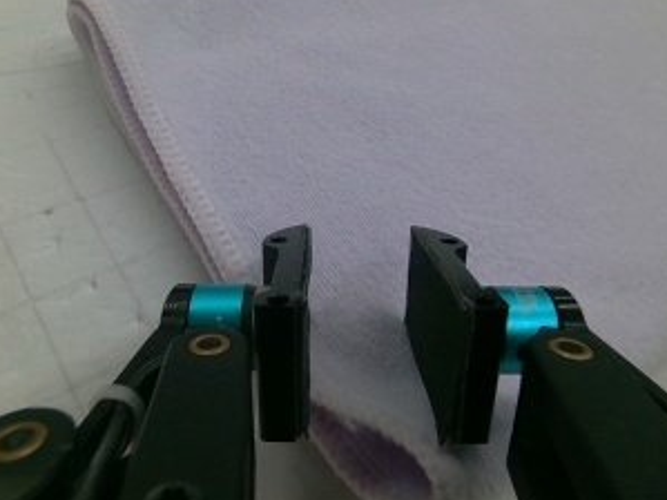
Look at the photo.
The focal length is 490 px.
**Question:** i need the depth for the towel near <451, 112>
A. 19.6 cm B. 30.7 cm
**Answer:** A

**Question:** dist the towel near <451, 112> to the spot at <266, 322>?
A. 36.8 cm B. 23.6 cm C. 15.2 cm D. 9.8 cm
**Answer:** C

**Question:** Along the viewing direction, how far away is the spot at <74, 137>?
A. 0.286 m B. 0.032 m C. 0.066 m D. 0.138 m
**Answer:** D

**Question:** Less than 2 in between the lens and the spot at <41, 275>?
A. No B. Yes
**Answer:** A

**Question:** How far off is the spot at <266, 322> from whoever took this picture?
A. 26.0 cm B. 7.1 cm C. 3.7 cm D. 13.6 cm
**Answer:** B

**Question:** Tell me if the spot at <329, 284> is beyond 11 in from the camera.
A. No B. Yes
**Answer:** A

